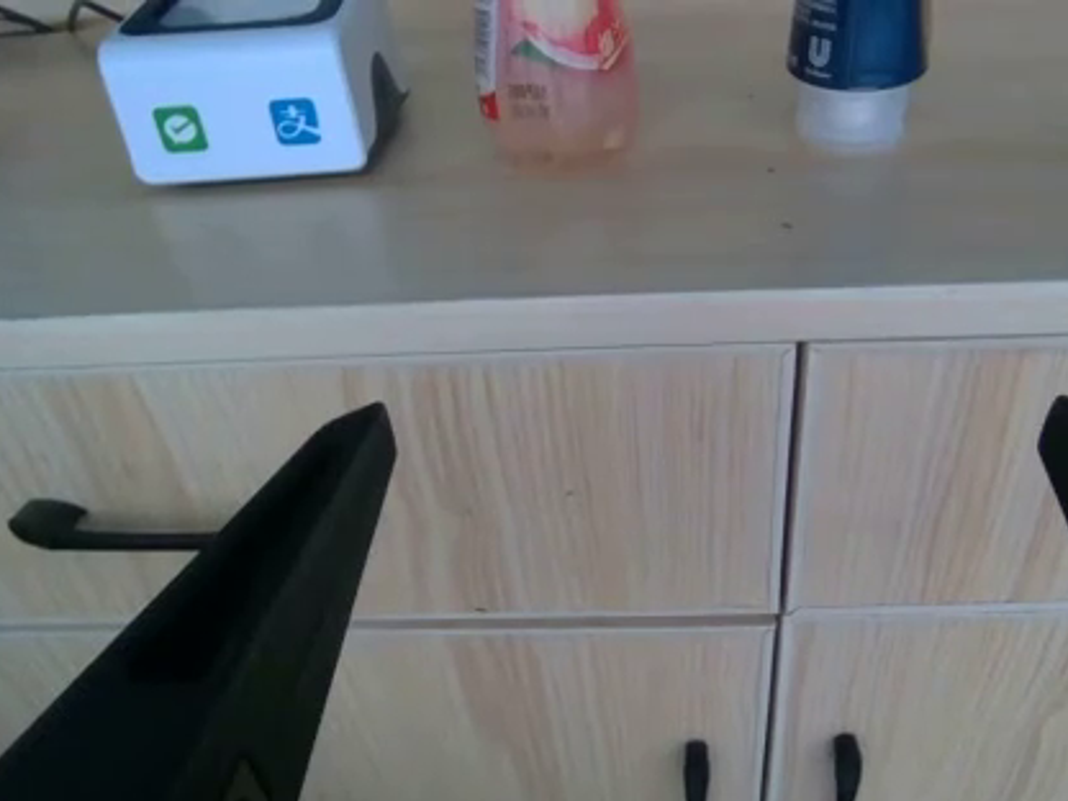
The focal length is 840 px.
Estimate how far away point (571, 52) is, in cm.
31.4
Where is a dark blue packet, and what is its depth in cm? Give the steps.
Location: (851, 50)
Opposite edges: (792, 44), (925, 44)
Size in the image = 925 - 792 = 133 px
Actual size ≈ 5.0 cm
Depth = focal length * actual size / size in the image = 840 * 5.0 / 133 = 31.6 cm
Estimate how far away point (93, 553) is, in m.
0.323
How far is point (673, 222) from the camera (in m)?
0.294
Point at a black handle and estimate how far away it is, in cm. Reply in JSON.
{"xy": [851, 761], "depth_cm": 40.0}
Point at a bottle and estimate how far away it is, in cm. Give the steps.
Location: (553, 42)
Opposite edges: (478, 83), (635, 83)
Size in the image = 635 - 478 = 157 px
Actual size ≈ 6.2 cm
Depth = focal length * actual size / size in the image = 840 * 6.2 / 157 = 33.2 cm
